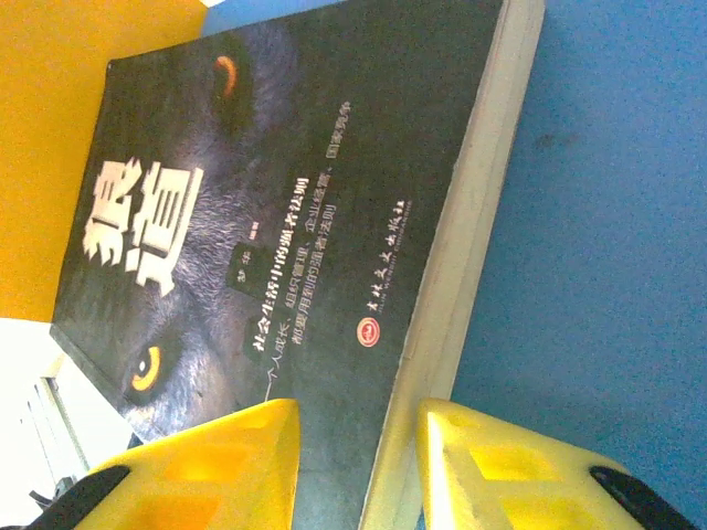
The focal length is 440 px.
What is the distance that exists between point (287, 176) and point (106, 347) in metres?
0.114

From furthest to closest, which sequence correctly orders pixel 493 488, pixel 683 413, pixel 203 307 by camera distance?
pixel 203 307
pixel 683 413
pixel 493 488

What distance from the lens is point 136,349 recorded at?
158 mm

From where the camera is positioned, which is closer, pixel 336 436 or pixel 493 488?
pixel 493 488

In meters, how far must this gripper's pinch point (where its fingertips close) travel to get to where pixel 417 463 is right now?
0.015

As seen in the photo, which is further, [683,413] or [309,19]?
[309,19]

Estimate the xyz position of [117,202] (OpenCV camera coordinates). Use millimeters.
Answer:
(-103, -28, 190)

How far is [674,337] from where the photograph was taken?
0.277 ft

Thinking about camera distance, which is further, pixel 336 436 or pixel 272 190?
pixel 272 190

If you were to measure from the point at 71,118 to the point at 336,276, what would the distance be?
7.67 inches

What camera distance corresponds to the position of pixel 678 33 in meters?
0.097

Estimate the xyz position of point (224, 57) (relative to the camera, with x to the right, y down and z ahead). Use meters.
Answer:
(-0.045, -0.073, 0.153)

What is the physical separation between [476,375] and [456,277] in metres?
0.028

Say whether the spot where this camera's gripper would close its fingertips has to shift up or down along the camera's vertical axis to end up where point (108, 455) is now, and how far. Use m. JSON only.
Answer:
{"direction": "down", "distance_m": 0.183}

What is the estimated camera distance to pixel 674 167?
9.1 centimetres

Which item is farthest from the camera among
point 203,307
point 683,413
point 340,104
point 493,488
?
point 203,307

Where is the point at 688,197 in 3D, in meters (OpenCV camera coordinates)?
(0.069, -0.014, 0.088)

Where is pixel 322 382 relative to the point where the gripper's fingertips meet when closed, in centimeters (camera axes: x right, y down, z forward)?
(-0.8, -0.7, 0.5)

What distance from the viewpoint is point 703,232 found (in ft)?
0.279

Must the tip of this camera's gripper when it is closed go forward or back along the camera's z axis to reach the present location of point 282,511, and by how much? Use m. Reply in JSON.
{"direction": "back", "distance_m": 0.018}

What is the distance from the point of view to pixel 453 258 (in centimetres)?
9.4

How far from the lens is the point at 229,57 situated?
151 mm

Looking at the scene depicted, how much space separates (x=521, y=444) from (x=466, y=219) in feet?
0.153

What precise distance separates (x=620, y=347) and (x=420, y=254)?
1.81 inches

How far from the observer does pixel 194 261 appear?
0.143m

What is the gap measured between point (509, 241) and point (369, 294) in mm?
41

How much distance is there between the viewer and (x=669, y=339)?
85mm
